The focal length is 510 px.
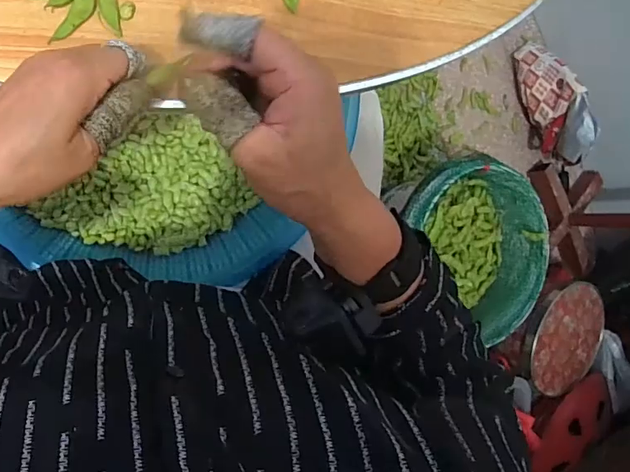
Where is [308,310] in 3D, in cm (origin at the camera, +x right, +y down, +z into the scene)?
(-0.2, 4.1, 28.0)

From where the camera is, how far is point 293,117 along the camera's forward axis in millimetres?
229

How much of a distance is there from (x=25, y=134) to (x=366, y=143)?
1.388ft

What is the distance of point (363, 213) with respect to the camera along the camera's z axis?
26.4 cm

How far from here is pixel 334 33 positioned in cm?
32.2

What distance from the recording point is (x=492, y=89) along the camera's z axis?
4.037 ft

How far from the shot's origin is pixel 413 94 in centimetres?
115.1

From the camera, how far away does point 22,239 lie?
1.435 feet

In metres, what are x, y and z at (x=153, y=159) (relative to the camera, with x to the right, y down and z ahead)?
(-0.174, -0.083, 0.524)

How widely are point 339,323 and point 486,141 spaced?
1067mm

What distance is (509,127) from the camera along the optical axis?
124.1 centimetres

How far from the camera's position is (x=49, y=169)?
0.654 ft

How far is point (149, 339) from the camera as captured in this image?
287mm

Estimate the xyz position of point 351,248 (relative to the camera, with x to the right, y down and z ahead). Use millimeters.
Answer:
(20, 7, 273)
